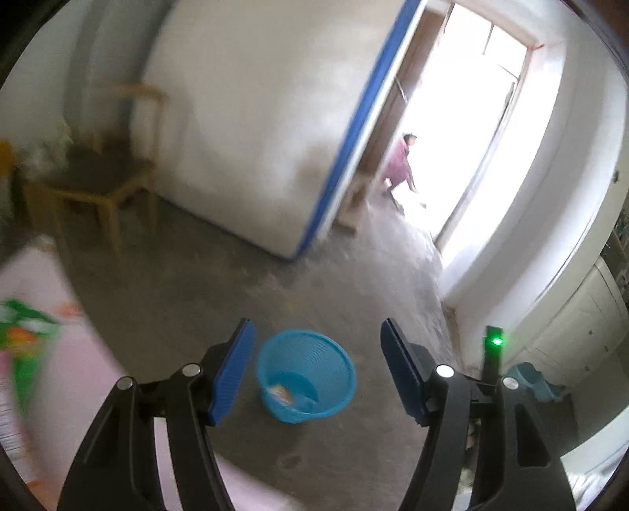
distance from camera to the surface at (x=326, y=236) (cm)?
Roughly 153.5 cm.
Need to know how much deeper the surface at (x=430, y=329) is than the surface at (x=285, y=130). Use cm.
Something like 27.7 cm.
Check if the surface at (x=437, y=346) is closer to camera than the surface at (x=316, y=130). (Y/N)
N
Could you estimate how far the surface at (x=469, y=355) is from the camera (cm)?
Its depth is about 106.0 cm.
Give me the depth of the surface at (x=199, y=315). Use cm.
Around 78.9 cm.
What's the as-the-crow-flies distance from the surface at (x=430, y=329) to the surface at (x=199, y=315) (cm)?
Roughly 113.6 cm.
